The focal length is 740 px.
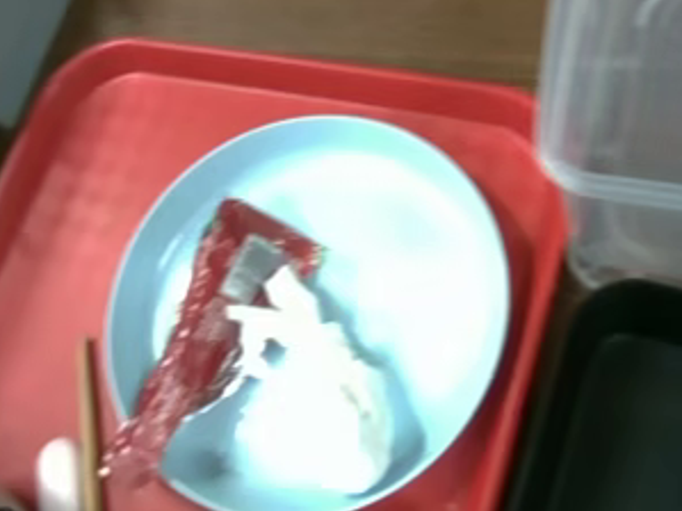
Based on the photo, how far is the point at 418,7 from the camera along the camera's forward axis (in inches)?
15.46

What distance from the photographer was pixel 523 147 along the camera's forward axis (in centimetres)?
34.0

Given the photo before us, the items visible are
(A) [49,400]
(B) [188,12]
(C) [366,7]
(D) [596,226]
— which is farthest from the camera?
(B) [188,12]

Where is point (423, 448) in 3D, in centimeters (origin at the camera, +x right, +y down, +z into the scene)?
(3.3, 7.7, 29.0)

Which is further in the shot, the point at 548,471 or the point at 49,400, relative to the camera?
the point at 49,400

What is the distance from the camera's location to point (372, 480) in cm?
28.6

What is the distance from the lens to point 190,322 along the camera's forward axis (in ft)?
1.059

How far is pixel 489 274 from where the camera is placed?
0.306m

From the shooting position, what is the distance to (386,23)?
39.5 cm

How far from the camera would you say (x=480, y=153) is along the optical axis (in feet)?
1.138

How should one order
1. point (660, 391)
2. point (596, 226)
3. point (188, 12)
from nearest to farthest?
point (596, 226) < point (660, 391) < point (188, 12)

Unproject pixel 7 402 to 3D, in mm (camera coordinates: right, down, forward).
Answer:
(-166, 74, 377)

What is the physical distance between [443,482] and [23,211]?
0.272m

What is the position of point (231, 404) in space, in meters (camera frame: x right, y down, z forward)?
(-0.049, 0.067, 0.334)

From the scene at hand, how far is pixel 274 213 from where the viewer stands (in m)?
0.363

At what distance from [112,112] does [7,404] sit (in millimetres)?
166

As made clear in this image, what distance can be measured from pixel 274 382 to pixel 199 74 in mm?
182

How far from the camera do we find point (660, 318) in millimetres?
283

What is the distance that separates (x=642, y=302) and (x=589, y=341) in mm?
26

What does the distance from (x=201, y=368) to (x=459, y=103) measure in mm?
170

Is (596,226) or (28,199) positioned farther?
(28,199)

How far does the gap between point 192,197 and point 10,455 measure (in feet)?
0.503

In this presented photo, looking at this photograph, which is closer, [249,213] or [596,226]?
[596,226]
